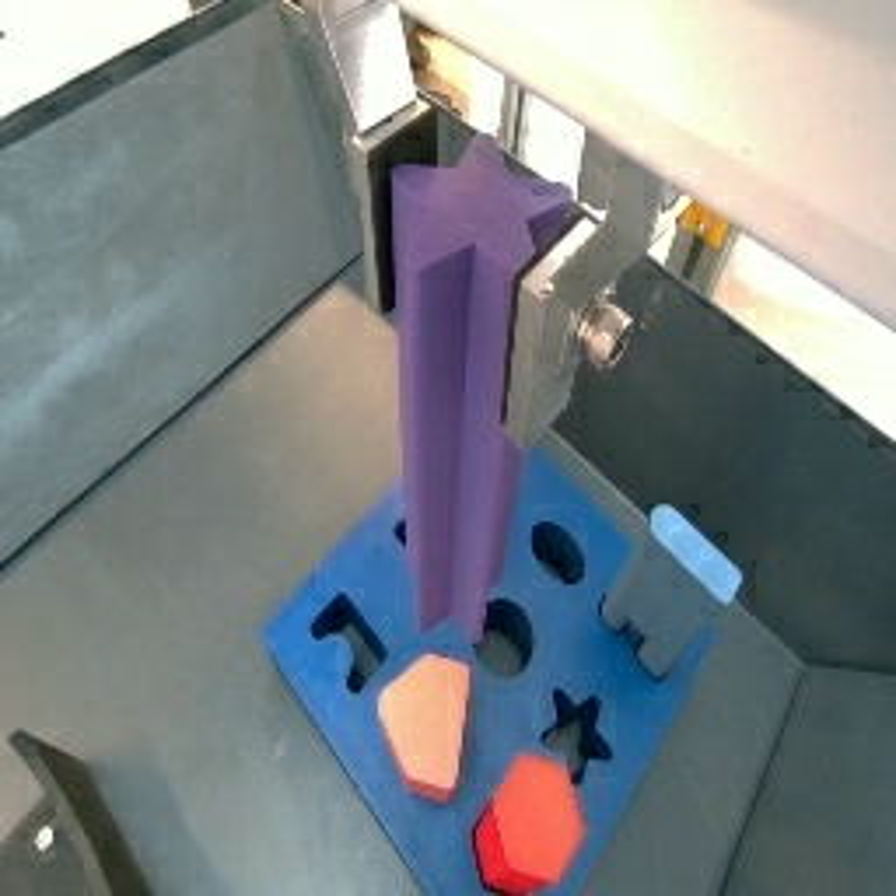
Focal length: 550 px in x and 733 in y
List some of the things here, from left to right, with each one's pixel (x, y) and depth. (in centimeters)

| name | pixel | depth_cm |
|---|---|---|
| blue shape sorting board | [369, 582] | 39.4 |
| orange block | [421, 715] | 30.8 |
| orange block | [530, 831] | 23.9 |

